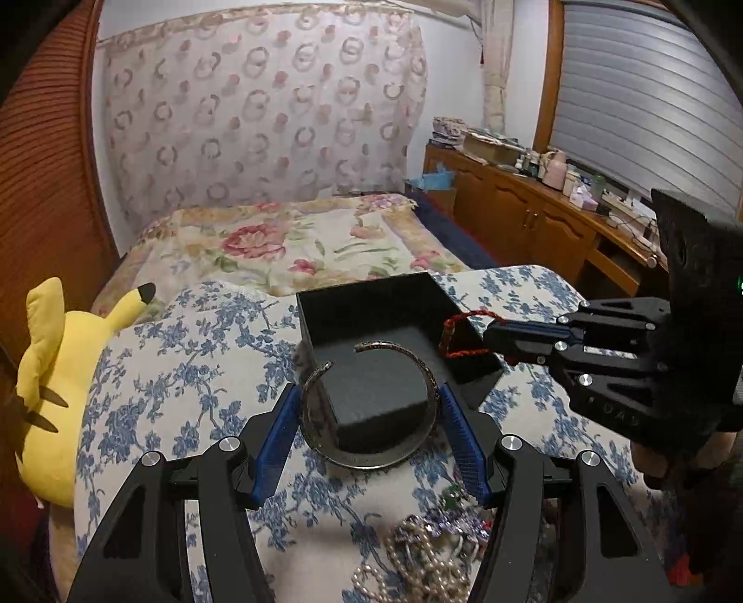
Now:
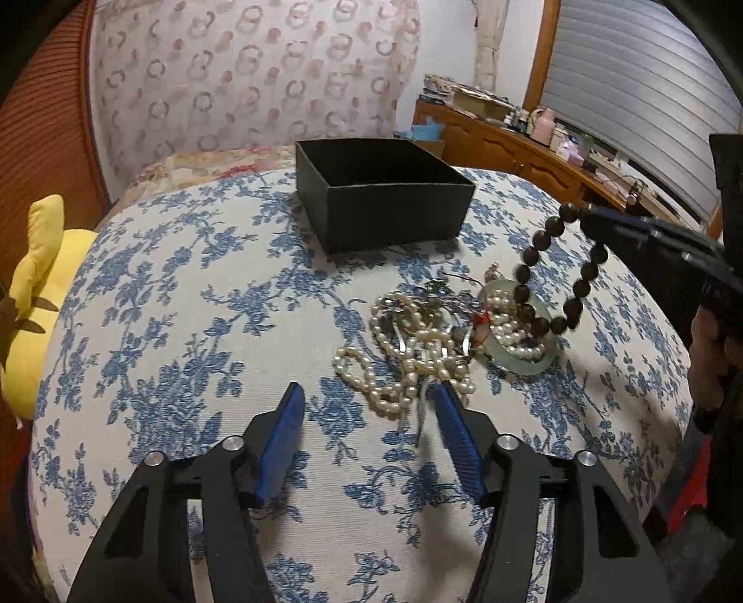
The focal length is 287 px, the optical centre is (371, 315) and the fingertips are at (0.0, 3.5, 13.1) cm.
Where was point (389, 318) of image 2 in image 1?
[402, 543]
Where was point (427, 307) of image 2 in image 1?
[438, 536]
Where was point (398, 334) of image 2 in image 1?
[410, 557]
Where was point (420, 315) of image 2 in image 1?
[431, 544]
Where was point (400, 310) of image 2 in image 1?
[413, 540]
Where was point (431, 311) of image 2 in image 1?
[441, 537]
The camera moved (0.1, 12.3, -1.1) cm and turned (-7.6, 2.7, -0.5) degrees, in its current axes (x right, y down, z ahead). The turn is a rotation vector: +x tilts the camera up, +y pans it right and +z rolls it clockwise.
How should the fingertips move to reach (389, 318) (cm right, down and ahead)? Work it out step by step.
Match in image 1: (402, 543)
Lens distortion: too large to triangulate
Estimated depth ~ 16.8 cm
Right of the camera = (x - centre x) * depth / focal length = (389 - 371) * 16.8 / 287 = 1.1 cm
Down from the camera = (y - centre y) * depth / focal length = (318 - 315) * 16.8 / 287 = 0.2 cm
From the fingertips = (right, down, depth) - fingertips = (1.1, 0.2, 16.8) - (0.0, 3.5, 13.1) = (1.1, -3.3, 3.7) cm
Between the fingers? no
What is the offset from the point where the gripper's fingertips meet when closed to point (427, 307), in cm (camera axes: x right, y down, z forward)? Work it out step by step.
Match in image 1: (438, 536)
Lens distortion: too large to triangulate
Estimated depth ~ 16.3 cm
Right of the camera = (x - centre x) * depth / focal length = (427 - 371) * 16.3 / 287 = 3.2 cm
Down from the camera = (y - centre y) * depth / focal length = (307 - 315) * 16.3 / 287 = -0.5 cm
From the fingertips = (right, down, depth) - fingertips = (3.2, -0.5, 16.3) - (0.0, 3.5, 13.1) = (3.2, -4.0, 3.2) cm
Between the fingers? no
